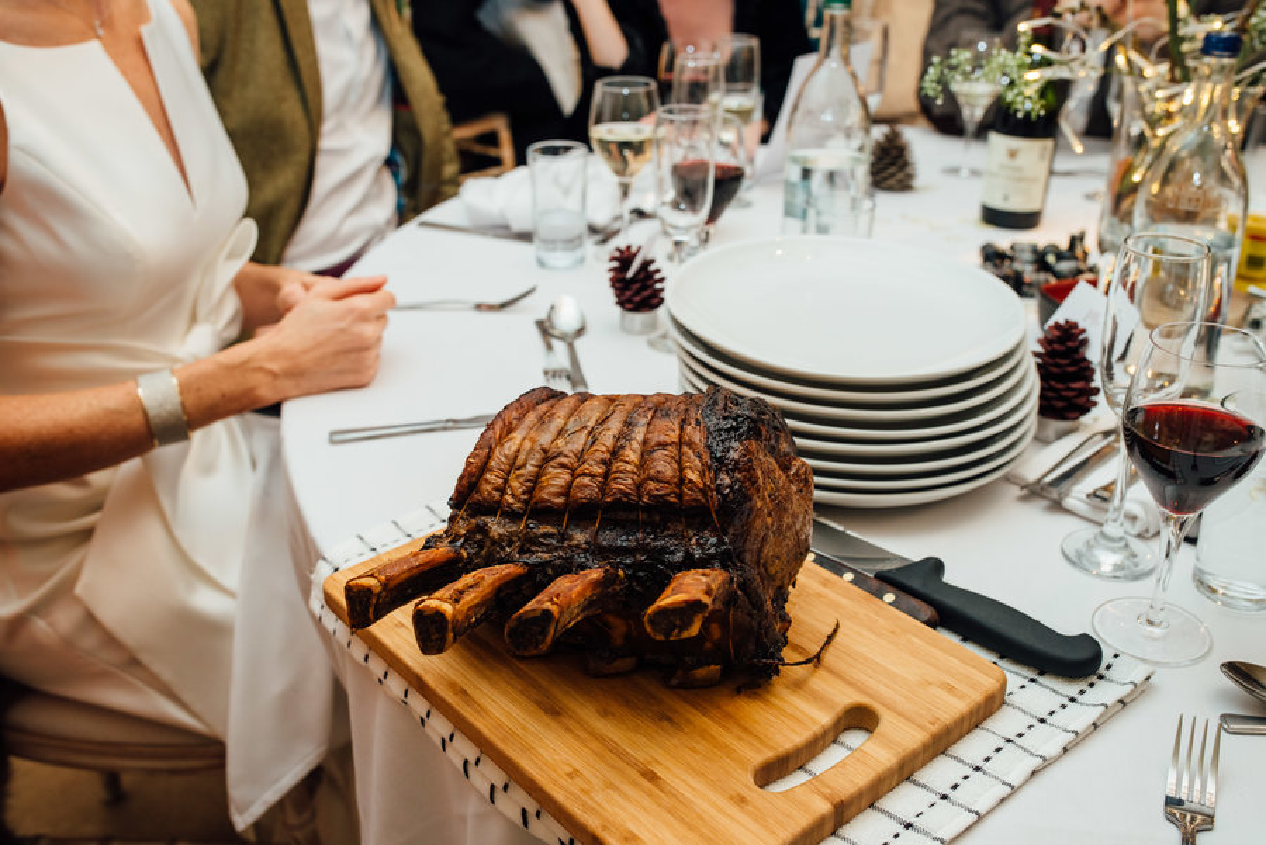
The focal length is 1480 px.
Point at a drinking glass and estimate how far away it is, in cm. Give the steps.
Position in the image: (1126, 328)
Opposite edges: (1100, 575), (1159, 232)
Size in pixels = √((1159 - 1100)² + (575 - 232)²) = 348 px
True size ≈ 22.7 cm
Depth = focal length · true size / size in pixels = 1480 · 22.7 / 348 = 96.5 cm
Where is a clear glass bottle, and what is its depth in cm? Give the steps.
Position in the image: (1201, 170)
Opposite edges: (1207, 314), (1210, 33)
Size in pixels = √((1210 - 1207)² + (314 - 33)²) = 281 px
True size ≈ 24.2 cm
Depth = focal length · true size / size in pixels = 1480 · 24.2 / 281 = 127.5 cm
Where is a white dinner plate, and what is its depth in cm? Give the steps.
Position in the image: (847, 310)
Opposite edges: (667, 293), (1024, 326)
Size in pixels = √((1024 - 667)² + (326 - 293)²) = 359 px
True size ≈ 26.8 cm
Depth = focal length · true size / size in pixels = 1480 · 26.8 / 359 = 110.5 cm
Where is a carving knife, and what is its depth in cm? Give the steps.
Position in the image: (964, 605)
Opposite edges: (815, 529), (1096, 669)
Size in pixels = √((1096 - 815)² + (669 - 529)²) = 314 px
True size ≈ 18.3 cm
Depth = focal length · true size / size in pixels = 1480 · 18.3 / 314 = 86.3 cm
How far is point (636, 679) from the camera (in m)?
0.820
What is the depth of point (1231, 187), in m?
1.270
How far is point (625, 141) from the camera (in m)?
1.389
